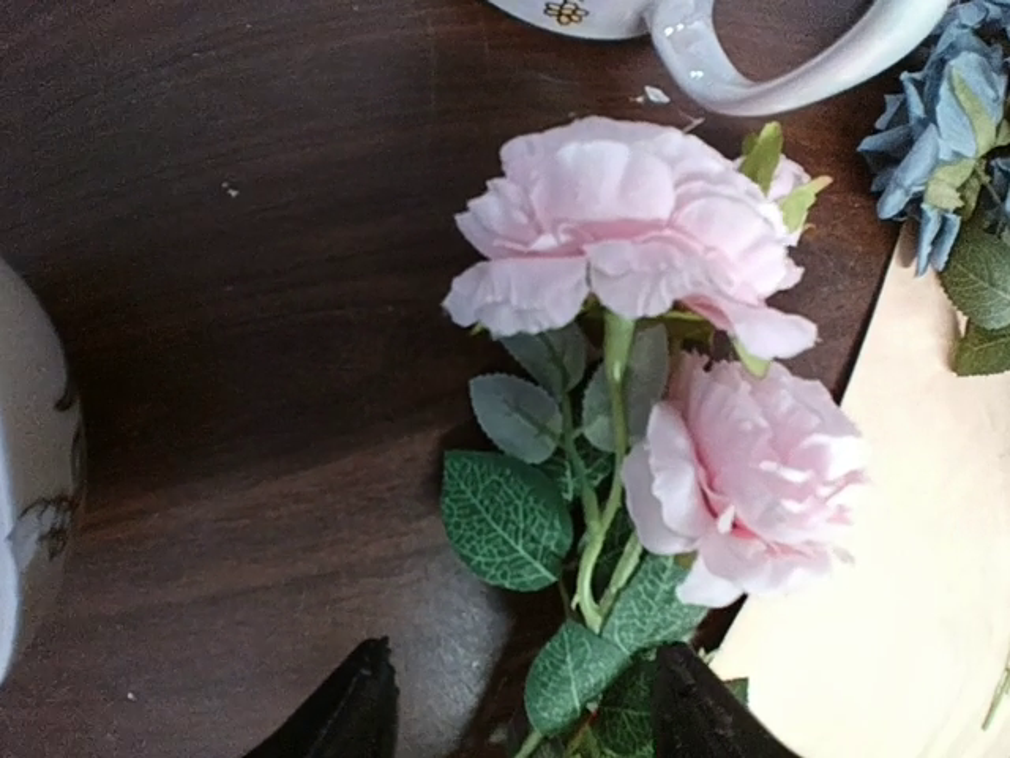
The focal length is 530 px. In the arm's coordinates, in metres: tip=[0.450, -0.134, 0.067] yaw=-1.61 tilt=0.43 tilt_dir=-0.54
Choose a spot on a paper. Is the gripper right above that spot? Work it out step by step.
Paper: pixel (878, 662)
Where the gripper would land: (493, 595)
Offset right in the picture ≈ 0.189 m
Offset up in the picture ≈ -0.080 m
Picture right, in the arm's axes = (cos(yaw), sin(yaw)) = (cos(-1.61), sin(-1.61)) = (-0.039, -0.999)
Picture up, in the arm's axes = (-sin(yaw), cos(yaw)) = (0.999, -0.039)
Move = offset right × picture right + offset up × picture up = 0.189 × (-0.039, -0.999) + (-0.080) × (0.999, -0.039) = (-0.087, -0.186) m
New position = tip + move = (0.450, -0.134) + (-0.087, -0.186) = (0.363, -0.320) m
Length of the move = √((-0.087)² + (-0.186)²) = 0.205 m
Lined up (within 0.02 m)? 0.205 ≥ 0.02, so no
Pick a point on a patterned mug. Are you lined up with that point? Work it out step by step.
Patterned mug: pixel (892, 27)
Where the gripper would land: (493, 595)
Offset right in the picture ≈ 0.053 m
Offset up in the picture ≈ 0.116 m
Picture right, in the arm's axes = (cos(yaw), sin(yaw)) = (cos(-1.61), sin(-1.61)) = (-0.039, -0.999)
Picture up, in the arm's axes = (-sin(yaw), cos(yaw)) = (0.999, -0.039)
Move = offset right × picture right + offset up × picture up = 0.053 × (-0.039, -0.999) + 0.116 × (0.999, -0.039) = (0.114, -0.057) m
New position = tip + move = (0.450, -0.134) + (0.114, -0.057) = (0.564, -0.191) m
Length of the move = √(0.114² + (-0.057)²) = 0.127 m
Lined up (within 0.02 m)? 0.127 ≥ 0.02, so no
